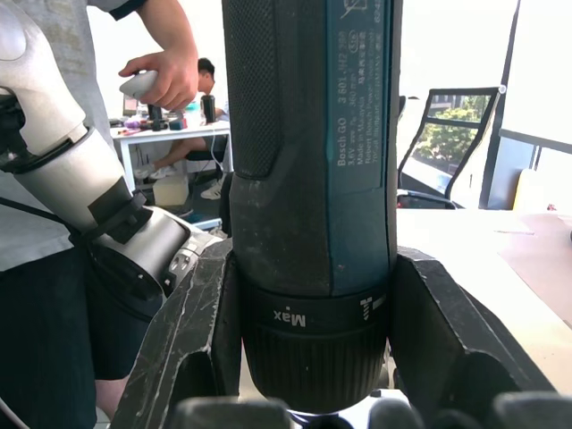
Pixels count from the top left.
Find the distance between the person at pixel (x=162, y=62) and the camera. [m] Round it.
Approximately 0.52 m.
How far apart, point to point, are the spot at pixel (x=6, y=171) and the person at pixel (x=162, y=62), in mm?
Approximately 362 mm.
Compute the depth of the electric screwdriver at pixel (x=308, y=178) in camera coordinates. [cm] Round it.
Approximately 7 cm.
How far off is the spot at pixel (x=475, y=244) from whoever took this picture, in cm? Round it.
Approximately 53 cm.
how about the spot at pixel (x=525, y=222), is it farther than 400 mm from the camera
Yes.
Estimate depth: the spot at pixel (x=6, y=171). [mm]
Approximately 222 mm.
